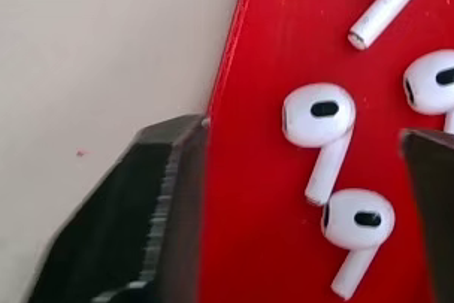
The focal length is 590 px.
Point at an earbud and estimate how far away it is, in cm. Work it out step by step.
Location: (357, 217)
Edges: (321, 222), (374, 254)
Span in the image = sqrt((374 - 321)^2 + (254 - 222)^2) = 62 px
True span ≈ 1.7 cm
Distance from the camera = focal length * true span / span in the image = 590 * 1.7 / 62 = 16.2 cm
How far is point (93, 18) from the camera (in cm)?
14.1
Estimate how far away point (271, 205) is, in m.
0.154
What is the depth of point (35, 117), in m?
0.143
